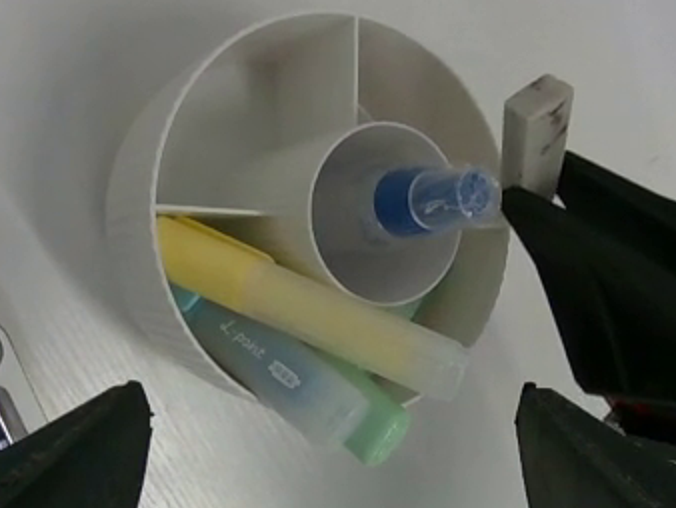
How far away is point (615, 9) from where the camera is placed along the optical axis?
47.9cm

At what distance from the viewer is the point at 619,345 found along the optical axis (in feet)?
0.84

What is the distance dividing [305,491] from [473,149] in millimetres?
180

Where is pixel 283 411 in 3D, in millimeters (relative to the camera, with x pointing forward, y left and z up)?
(255, 18, -52)

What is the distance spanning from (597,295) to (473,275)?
0.213 feet

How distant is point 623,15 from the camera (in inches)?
19.02

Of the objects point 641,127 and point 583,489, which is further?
point 641,127

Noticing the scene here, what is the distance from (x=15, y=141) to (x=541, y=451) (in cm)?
25.9

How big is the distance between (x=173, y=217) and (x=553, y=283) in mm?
132

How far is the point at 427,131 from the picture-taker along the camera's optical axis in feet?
1.09

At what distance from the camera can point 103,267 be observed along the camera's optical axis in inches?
13.03

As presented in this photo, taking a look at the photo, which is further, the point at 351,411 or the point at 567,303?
the point at 567,303

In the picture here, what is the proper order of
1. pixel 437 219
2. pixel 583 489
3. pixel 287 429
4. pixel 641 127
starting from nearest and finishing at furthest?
pixel 583 489 → pixel 437 219 → pixel 287 429 → pixel 641 127

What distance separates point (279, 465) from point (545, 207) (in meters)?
0.19

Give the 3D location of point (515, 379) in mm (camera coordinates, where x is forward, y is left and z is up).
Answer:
(437, -101, -71)

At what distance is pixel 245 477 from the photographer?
1.175ft

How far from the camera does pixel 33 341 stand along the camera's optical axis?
317 mm

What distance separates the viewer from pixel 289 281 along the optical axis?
9.94 inches

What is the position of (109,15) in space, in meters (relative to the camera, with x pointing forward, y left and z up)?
(0.335, 0.095, 0.099)

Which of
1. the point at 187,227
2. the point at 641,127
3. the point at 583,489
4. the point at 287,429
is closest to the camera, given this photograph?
the point at 583,489

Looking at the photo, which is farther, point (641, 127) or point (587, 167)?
point (641, 127)

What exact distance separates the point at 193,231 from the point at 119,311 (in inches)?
3.59

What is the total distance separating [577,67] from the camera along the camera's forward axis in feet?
1.52
